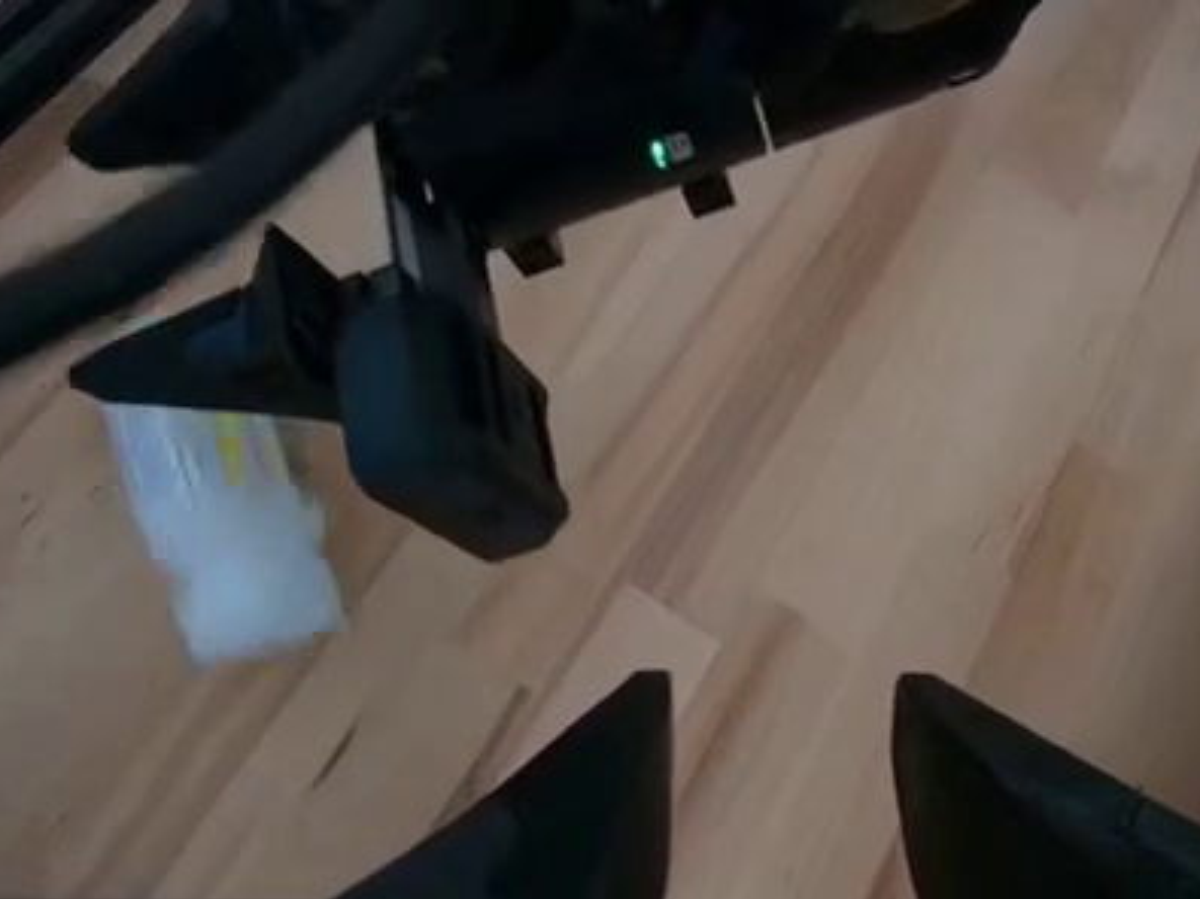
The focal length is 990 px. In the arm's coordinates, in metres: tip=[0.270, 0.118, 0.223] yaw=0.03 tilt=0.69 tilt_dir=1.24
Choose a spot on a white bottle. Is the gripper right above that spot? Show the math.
White bottle: pixel (226, 511)
Spot straight below the gripper: (543, 813)
Gap right in the picture: about -0.102 m
Gap up in the picture: about 0.082 m
Picture right, in the arm's axes = (cos(yaw), sin(yaw)) = (cos(0.03), sin(0.03)) = (1.000, 0.030)
Picture up, in the arm's axes = (-sin(yaw), cos(yaw)) = (-0.030, 1.000)
Move = gap right * picture right + gap up * picture up = -0.102 * (1.000, 0.030) + 0.082 * (-0.030, 1.000) = (-0.104, 0.079) m
Target = tip + move = (0.270, 0.118) + (-0.104, 0.079) = (0.166, 0.197) m
Distance to move = sqrt((-0.104)^2 + 0.079^2) = 0.131 m
Lined up (within 0.02 m)? 0.131 >= 0.02, so no
